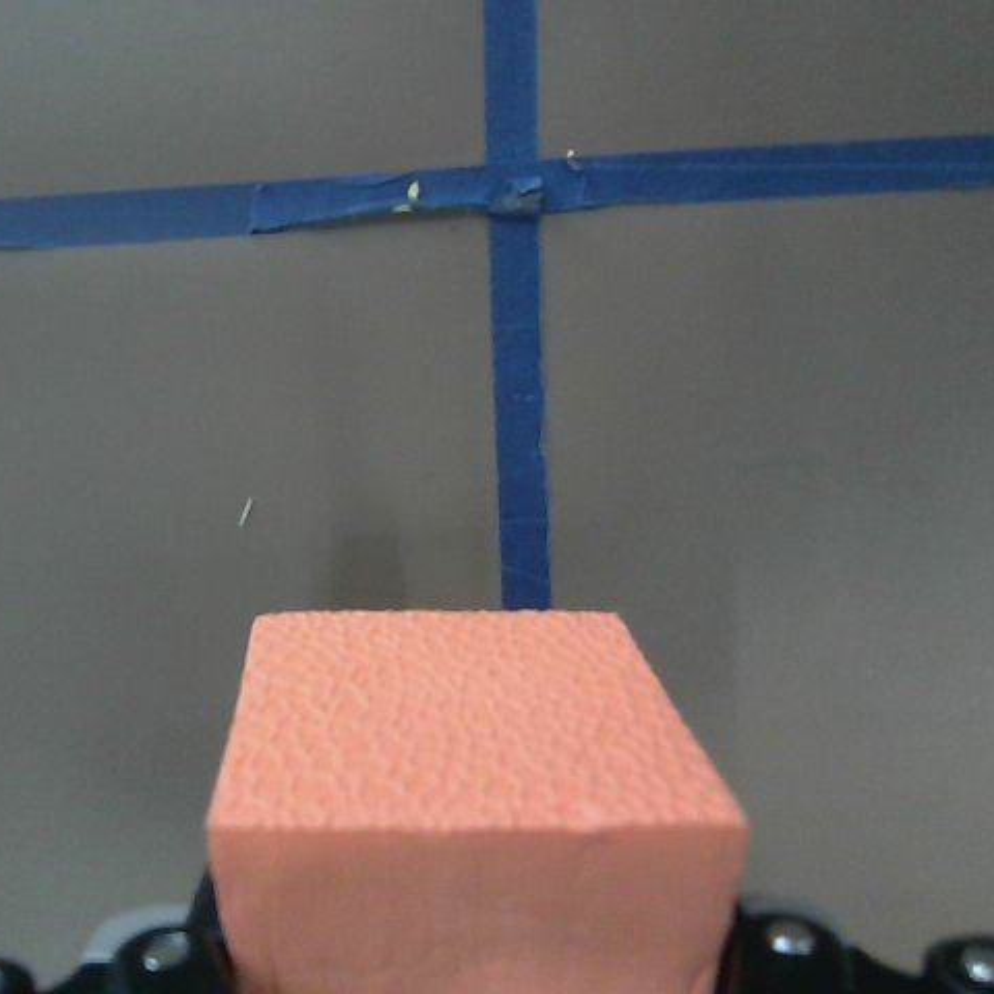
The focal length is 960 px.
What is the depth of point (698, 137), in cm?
18.2
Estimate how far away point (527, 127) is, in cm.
18.1
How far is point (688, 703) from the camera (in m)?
0.20
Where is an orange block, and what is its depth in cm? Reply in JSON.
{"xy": [473, 767], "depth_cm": 12.1}
